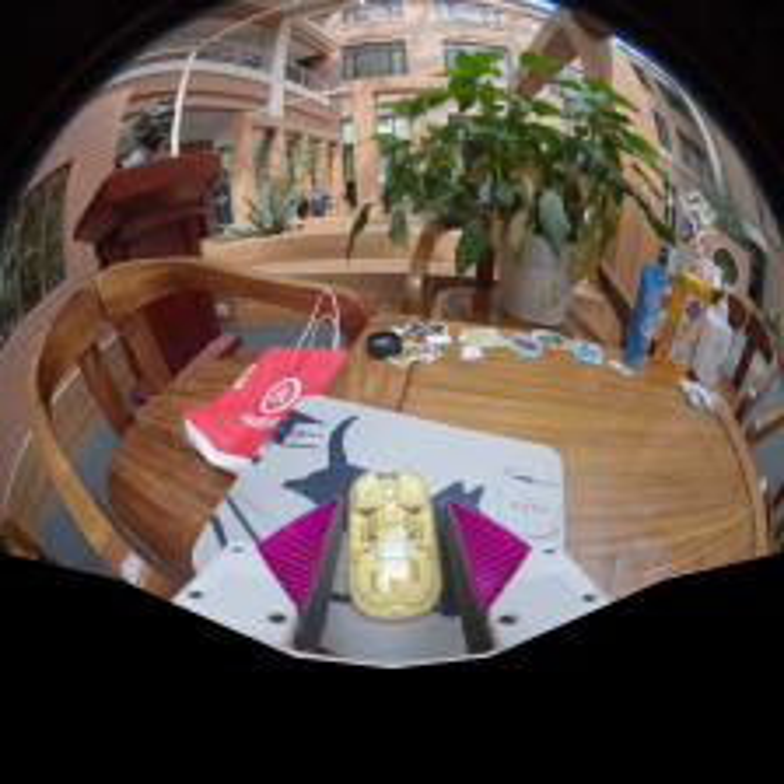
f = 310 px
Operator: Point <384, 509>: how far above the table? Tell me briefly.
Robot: It's 0.7 inches up.
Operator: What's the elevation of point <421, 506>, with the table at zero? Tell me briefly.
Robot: It's 0.7 inches up.
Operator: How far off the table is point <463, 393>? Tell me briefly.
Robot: Its height is 0.0 inches.
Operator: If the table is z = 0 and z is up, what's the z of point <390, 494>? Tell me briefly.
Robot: It's 0.7 inches up.
